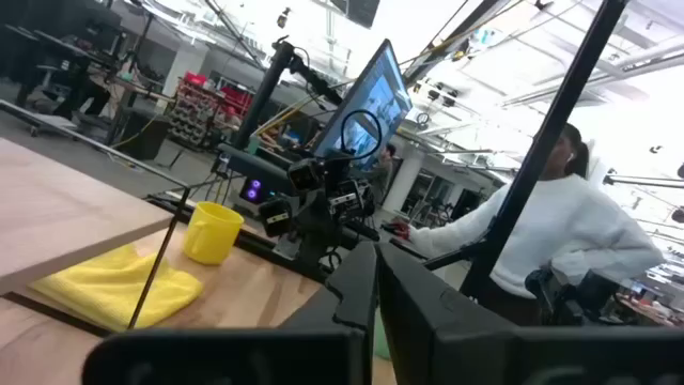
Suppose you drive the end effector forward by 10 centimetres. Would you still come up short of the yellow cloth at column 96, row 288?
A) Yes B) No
A
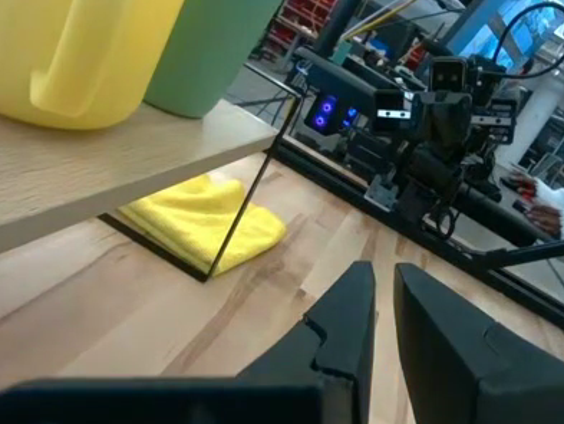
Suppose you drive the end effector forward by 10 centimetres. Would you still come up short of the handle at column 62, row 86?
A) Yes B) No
B
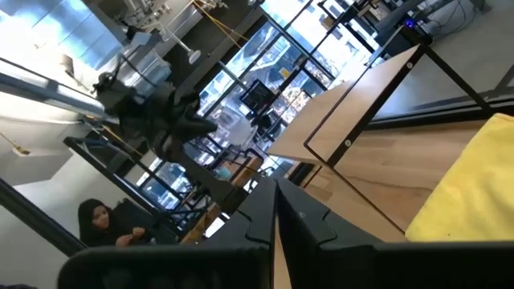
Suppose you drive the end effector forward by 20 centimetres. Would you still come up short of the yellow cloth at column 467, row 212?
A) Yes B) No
B
